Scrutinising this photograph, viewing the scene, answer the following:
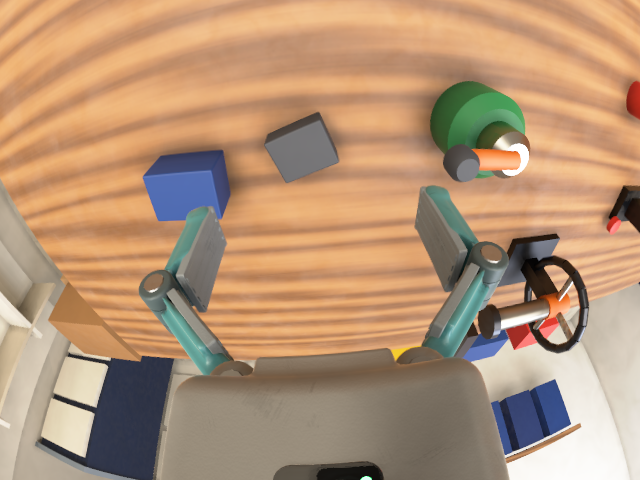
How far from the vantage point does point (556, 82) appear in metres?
0.232

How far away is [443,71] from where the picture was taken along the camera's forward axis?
0.793 ft

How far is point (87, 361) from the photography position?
152.0 cm

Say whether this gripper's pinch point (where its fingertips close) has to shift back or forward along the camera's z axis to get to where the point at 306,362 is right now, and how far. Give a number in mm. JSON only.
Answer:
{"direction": "back", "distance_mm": 75}

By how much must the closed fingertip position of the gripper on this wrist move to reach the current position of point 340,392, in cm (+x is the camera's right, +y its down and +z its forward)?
(0.5, 4.1, -8.6)

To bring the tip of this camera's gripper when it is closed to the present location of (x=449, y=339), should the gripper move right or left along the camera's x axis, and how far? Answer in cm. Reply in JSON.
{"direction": "right", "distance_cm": 3.9}

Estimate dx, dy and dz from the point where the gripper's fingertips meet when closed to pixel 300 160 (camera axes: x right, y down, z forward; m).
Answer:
(-0.018, -0.066, 0.141)

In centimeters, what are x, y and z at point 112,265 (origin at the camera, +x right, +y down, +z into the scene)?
(-35.7, 4.4, 40.8)

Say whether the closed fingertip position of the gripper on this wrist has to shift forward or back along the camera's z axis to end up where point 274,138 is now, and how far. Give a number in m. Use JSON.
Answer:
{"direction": "forward", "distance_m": 0.127}

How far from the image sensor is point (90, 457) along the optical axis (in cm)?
103.8

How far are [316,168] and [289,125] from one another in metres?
0.052

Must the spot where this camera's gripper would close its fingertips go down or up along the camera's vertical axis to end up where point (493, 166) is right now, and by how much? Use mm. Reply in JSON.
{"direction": "up", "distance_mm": 48}

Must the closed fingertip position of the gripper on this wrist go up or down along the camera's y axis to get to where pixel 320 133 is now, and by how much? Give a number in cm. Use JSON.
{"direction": "up", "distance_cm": 8.8}

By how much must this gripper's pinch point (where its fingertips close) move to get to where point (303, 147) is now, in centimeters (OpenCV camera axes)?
(-1.5, -7.7, 13.2)

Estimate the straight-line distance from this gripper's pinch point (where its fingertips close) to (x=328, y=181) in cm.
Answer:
20.1

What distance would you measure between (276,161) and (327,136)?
0.184 ft

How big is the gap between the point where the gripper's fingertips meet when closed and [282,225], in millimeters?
238

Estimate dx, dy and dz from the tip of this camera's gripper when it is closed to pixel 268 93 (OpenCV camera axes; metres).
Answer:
(-0.050, -0.132, 0.121)

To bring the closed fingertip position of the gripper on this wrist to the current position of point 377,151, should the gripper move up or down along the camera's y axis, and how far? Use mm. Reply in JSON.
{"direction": "up", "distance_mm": 86}

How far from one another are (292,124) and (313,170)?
52 mm
